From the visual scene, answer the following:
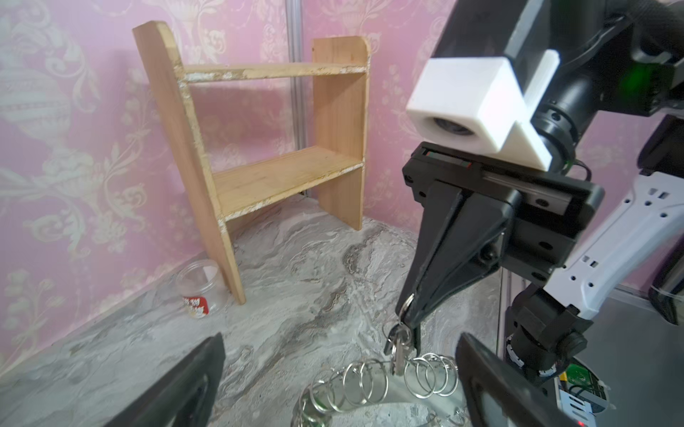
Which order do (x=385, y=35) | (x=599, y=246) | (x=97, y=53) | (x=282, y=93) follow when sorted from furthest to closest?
(x=282, y=93)
(x=385, y=35)
(x=97, y=53)
(x=599, y=246)

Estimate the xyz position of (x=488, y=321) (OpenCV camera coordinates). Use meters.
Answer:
(0.311, 0.217, 0.498)

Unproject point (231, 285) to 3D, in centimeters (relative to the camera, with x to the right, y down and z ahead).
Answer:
(-23.7, 15.6, 52.7)

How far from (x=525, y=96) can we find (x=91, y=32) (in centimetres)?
64.0

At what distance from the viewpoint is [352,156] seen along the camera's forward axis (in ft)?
2.211

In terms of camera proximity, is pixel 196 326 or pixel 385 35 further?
pixel 385 35

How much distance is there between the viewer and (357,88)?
22.81 inches

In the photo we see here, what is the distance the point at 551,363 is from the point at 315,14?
93.6 centimetres

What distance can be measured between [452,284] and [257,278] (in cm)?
53.2

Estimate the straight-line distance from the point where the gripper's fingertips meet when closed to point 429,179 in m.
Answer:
0.115

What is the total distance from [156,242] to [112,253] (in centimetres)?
8.3

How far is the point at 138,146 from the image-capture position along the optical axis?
0.509 meters

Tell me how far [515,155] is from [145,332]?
0.650 m

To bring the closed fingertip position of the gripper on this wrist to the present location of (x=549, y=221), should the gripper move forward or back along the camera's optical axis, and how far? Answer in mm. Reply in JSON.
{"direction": "forward", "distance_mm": 37}

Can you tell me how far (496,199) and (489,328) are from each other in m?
0.477

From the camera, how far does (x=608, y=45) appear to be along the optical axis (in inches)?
6.11

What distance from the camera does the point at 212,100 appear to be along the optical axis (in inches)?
24.32

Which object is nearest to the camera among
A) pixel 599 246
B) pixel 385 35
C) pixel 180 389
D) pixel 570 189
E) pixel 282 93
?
pixel 180 389

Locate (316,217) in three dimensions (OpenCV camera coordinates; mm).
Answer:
(-77, 25, 822)

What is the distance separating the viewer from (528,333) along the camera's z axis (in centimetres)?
40.0

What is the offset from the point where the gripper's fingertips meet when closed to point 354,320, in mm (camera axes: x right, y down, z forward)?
(33, 166, 407)

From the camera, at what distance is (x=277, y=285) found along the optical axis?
578mm

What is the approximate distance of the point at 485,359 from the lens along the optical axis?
76 mm

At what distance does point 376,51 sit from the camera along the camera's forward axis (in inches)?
26.17

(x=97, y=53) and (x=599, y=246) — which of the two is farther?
(x=97, y=53)

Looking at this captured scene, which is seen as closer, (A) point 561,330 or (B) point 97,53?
(A) point 561,330

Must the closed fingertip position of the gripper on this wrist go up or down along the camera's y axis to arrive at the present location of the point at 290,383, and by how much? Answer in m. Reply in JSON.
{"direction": "down", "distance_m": 0.223}
